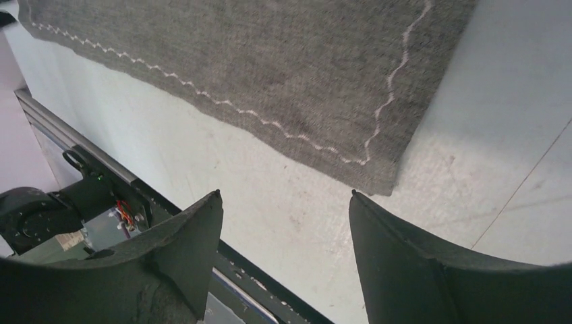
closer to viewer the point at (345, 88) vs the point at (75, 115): The point at (345, 88)
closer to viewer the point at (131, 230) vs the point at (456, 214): The point at (456, 214)
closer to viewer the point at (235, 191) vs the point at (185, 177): The point at (235, 191)
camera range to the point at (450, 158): 6.2 inches
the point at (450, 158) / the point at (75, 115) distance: 20.1 inches
